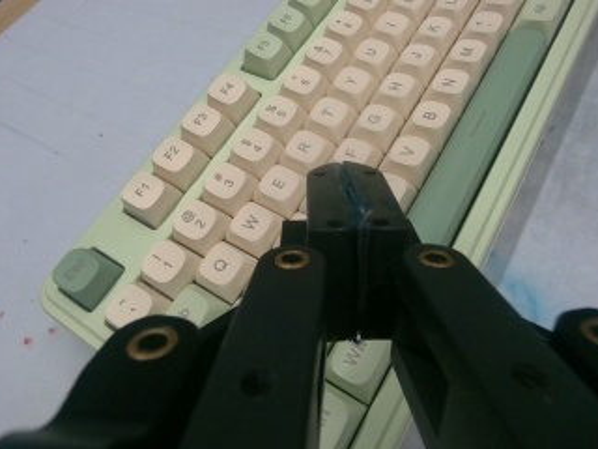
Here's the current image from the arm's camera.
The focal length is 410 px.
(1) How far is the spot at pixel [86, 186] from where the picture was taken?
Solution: approx. 8.9 in
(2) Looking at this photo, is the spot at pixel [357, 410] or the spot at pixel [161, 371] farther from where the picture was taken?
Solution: the spot at pixel [357, 410]
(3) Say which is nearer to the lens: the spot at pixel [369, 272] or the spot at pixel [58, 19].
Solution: the spot at pixel [369, 272]
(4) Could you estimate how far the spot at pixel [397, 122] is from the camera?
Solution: approx. 6.3 in
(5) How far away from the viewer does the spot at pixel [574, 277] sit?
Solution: approx. 5.6 in
